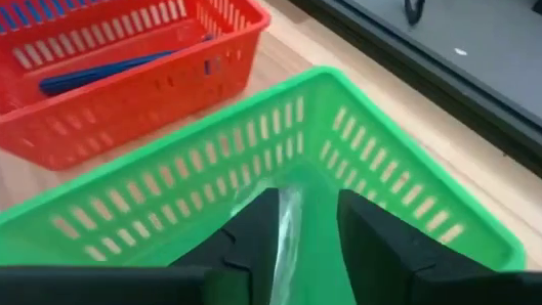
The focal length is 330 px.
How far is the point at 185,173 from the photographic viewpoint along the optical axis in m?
0.151

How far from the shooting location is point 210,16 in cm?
23.4

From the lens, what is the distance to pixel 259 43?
0.825ft

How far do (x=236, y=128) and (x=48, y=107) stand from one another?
0.267 feet

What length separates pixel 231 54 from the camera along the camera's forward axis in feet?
0.592

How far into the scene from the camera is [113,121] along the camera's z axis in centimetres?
17.6

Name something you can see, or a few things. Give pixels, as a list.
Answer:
- dark blue razor (112, 69)

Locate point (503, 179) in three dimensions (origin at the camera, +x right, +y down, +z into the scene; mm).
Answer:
(137, 16, 190)

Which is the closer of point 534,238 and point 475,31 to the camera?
point 534,238

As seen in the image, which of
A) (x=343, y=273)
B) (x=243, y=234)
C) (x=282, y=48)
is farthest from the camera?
(x=282, y=48)

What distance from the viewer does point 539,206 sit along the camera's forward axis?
0.593ft

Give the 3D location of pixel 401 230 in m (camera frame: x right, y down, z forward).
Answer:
(0.029, 0.018, 0.074)

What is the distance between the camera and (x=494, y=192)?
185mm

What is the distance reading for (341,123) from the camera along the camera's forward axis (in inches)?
6.39

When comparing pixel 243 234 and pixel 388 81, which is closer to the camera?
pixel 243 234

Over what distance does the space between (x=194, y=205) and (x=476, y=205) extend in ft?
0.405

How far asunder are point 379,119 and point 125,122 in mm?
132

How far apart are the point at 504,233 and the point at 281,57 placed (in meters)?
0.180
